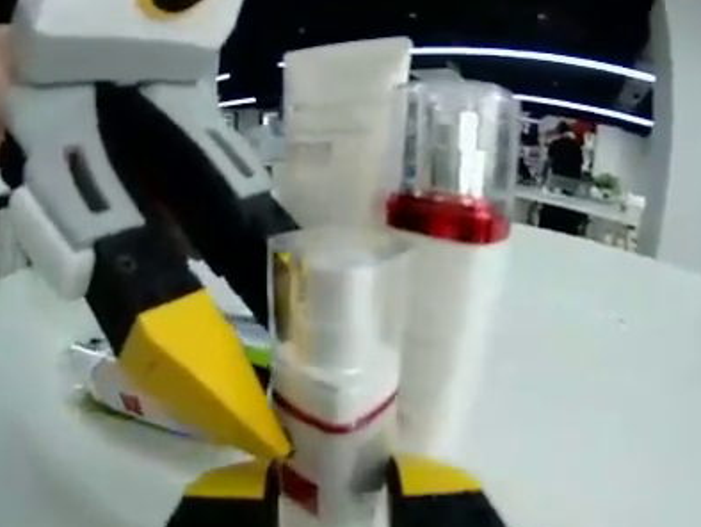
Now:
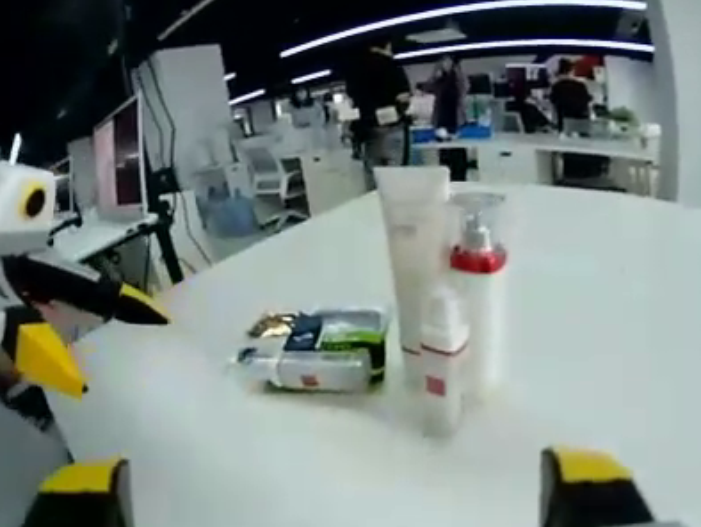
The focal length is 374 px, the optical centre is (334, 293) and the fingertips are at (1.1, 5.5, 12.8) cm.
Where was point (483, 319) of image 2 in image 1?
[440, 330]
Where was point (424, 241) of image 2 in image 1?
[345, 169]
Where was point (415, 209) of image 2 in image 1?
[340, 115]
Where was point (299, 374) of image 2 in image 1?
[118, 389]
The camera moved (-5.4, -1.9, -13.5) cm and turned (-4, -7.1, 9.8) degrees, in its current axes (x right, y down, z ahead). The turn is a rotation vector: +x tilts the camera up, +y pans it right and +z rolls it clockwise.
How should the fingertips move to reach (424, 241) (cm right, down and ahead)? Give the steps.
Match in image 1: (345, 169)
Lens distortion: small
Without the rotation = (345, 169) rotated by (4, 7.1, -9.8) degrees = (368, 134)
Disparity in y = 134 - 241 = -107 px
Pixels from centre = 134 - 293 = -159 px
Depth = (focal length * move down - pixels from centre * move ahead) / disparity = (374 * (-1.9) - (-159) * (-13.5)) / (-107) = (-710.6 - 2146.5) / (-107) = -2857.1 / (-107) = 26.7 cm
Right of the camera: about 6.6 cm
Down from the camera: about -3.8 cm
From the fingertips = (right, down, depth) - fingertips = (6.6, -3.8, 26.7) - (1.1, 5.5, 12.8) = (5.5, -9.3, 13.9) cm
Would the fingertips close on that exact spot? no
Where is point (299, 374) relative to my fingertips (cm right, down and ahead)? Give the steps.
Match in image 1: (118, 389)
Lens distortion: too large to triangulate
Depth: about 33.2 cm
Right of the camera: about -3.1 cm
Down from the camera: about 7.4 cm
From the fingertips = (right, down, depth) - fingertips = (-3.1, 7.4, 33.2) - (1.1, 5.5, 12.8) = (-4.2, 1.9, 20.4) cm
Would the fingertips close on that exact spot? no
